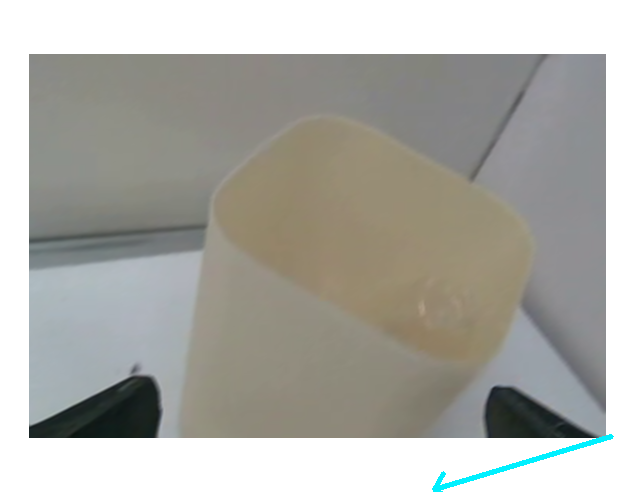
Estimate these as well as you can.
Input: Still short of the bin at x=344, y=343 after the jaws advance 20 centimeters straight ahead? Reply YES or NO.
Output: NO
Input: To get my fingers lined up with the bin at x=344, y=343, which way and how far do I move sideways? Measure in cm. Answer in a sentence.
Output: Lining my fingers up with the bin at x=344, y=343 takes a sideways move of 0.5 centimeters right.
